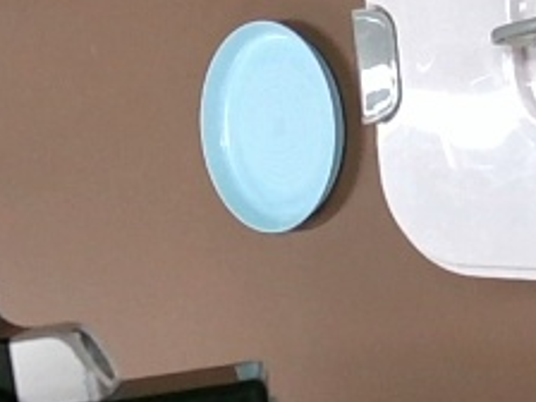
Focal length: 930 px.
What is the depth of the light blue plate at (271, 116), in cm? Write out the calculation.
Real span ≈ 17.9 cm
Edge pixels: (272, 22), (272, 230)
Span in the image = 230 - 22 = 208 px
Distance from the camera = focal length · real span / span in the image = 930 · 17.9 / 208 = 80.0 cm
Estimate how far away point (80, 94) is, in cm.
107.4
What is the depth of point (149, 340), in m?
1.030
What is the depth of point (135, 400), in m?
0.126
